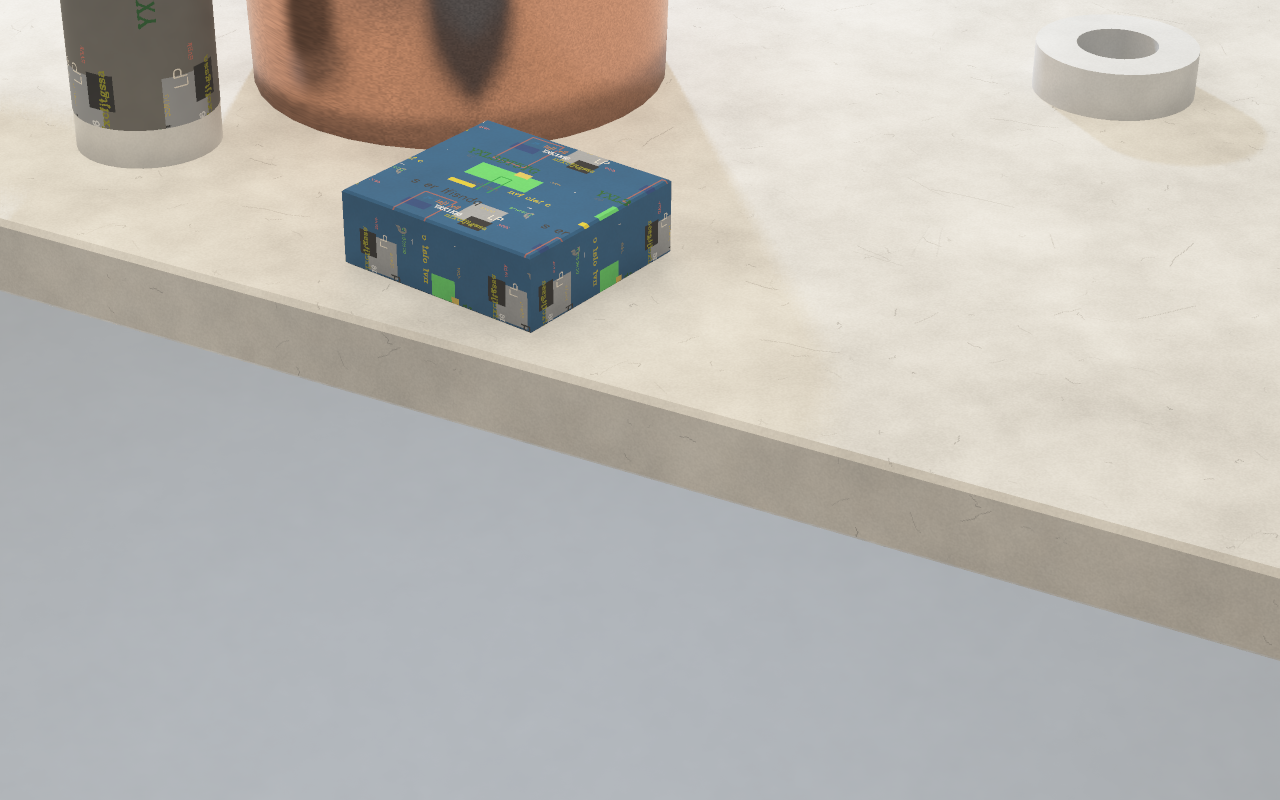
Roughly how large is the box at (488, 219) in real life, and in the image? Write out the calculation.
Physical size ≈ 9.7 cm
Opposite edges: (367, 179), (639, 269)
Size in the image = √((639 − 367)² + (269 − 179)²) = 287 px
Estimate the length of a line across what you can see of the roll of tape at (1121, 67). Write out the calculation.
Physical size ≈ 6.2 cm
Opposite edges: (1034, 59), (1196, 75)
Size in the image = √((1196 − 1034)² + (75 − 59)²) = 163 px
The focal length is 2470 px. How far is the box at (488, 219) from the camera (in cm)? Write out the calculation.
Depth = focal length × physical size ÷ size in the image = 2470 × 9.7 ÷ 287 = 83.5 cm
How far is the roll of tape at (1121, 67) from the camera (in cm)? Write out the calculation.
Depth = focal length × physical size ÷ size in the image = 2470 × 6.2 ÷ 163 = 94.0 cm
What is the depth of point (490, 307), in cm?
80.3
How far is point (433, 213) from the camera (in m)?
0.810
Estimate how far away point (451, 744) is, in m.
1.920
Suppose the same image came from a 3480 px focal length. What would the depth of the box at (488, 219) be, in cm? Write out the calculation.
Depth = focal length × physical size ÷ size in the image = 3480 × 9.7 ÷ 287 = 117.6 cm
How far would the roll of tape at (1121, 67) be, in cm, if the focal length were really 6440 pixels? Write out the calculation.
Depth = focal length × physical size ÷ size in the image = 6440 × 6.2 ÷ 163 = 245.0 cm
